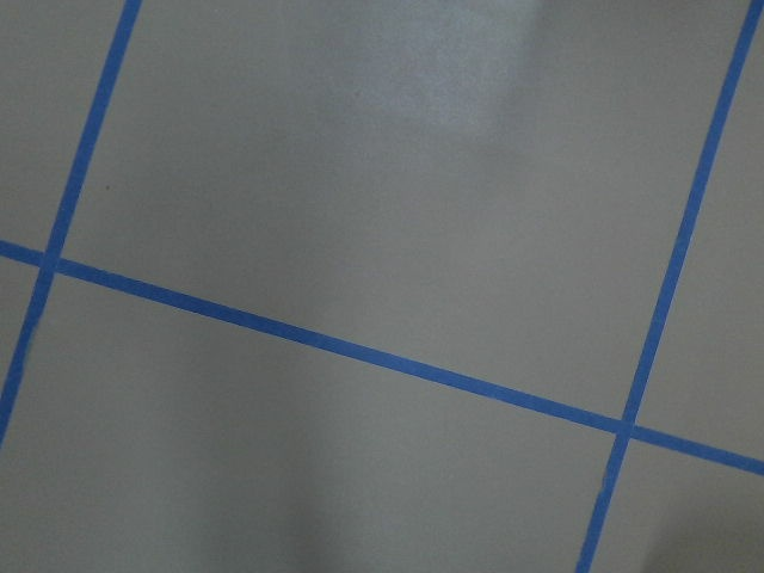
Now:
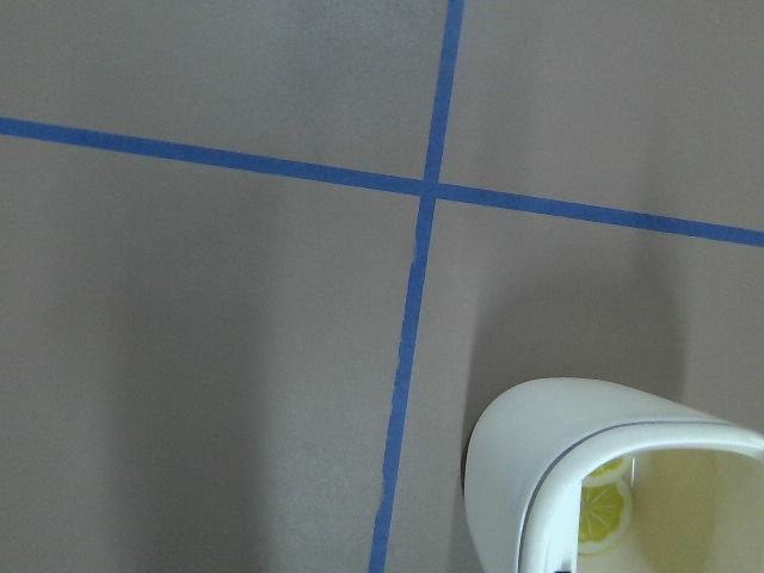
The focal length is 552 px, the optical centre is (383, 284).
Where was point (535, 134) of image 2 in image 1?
[725, 393]
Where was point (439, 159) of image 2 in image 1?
[639, 404]
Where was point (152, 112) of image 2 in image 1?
[398, 331]
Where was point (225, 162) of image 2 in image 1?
[453, 383]
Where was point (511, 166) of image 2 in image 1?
[700, 419]
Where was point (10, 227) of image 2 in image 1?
[259, 415]
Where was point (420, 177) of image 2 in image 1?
[619, 417]
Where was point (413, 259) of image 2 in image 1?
[602, 490]
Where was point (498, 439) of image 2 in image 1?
out of view
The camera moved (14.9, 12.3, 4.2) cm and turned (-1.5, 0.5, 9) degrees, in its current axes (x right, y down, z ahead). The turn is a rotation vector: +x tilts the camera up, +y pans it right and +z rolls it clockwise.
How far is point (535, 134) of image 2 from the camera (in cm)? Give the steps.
In image 1: (725, 393)
Lens distortion: small
Corrected for the turn = (725, 393) rotated by (1.5, -0.5, -9) degrees = (729, 324)
Disparity in x = 729 − 535 = 194 px
Pixels from centre = 729 − 383 = 346 px
Depth = (focal length × move right − pixels from centre × move ahead) ÷ disparity = (552 × 14.9 − 346 × 4.2) ÷ 194 = (8224.8 − 1453.2) ÷ 194 = 6771.6 ÷ 194 = 34.9 cm
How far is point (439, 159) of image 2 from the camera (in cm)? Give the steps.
In image 1: (639, 404)
Lens distortion: small
Corrected for the turn = (639, 404) rotated by (1.5, -0.5, -9) degrees = (646, 348)
Disparity in x = 646 − 439 = 207 px
Pixels from centre = 646 − 383 = 263 px
Depth = (focal length × move right − pixels from centre × move ahead) ÷ disparity = (552 × 14.9 − 263 × 4.2) ÷ 207 = (8224.8 − 1104.6) ÷ 207 = 7120.2 ÷ 207 = 34.4 cm
